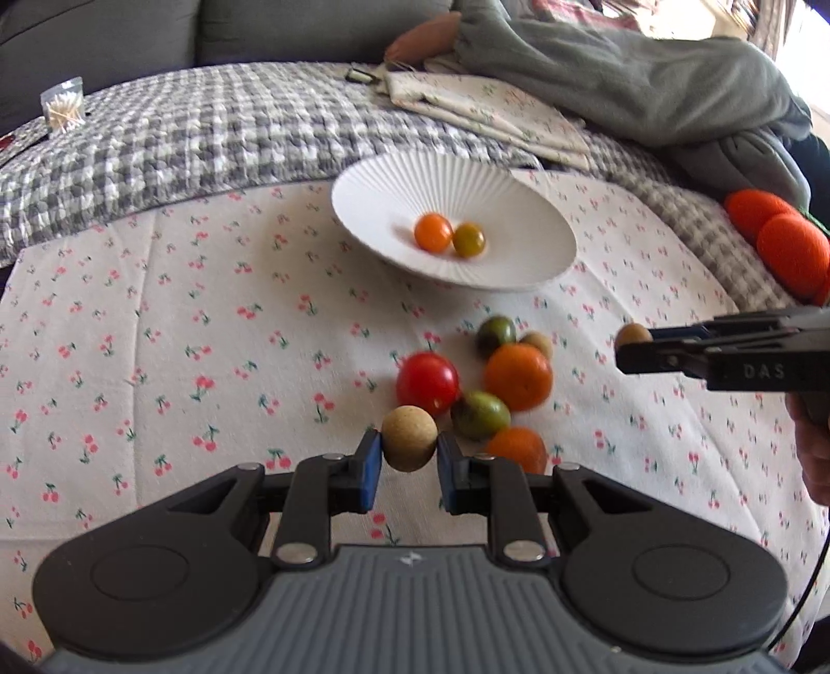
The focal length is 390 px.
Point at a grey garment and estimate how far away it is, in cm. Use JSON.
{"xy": [675, 88], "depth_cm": 44.8}
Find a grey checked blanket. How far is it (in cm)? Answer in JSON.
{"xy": [181, 145], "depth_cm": 31.1}
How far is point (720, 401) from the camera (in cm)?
27.2
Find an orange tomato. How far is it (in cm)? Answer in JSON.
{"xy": [433, 232], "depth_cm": 30.6}
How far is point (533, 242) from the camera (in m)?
0.330
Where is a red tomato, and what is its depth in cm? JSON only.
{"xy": [428, 382], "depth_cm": 21.0}
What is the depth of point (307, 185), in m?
0.365
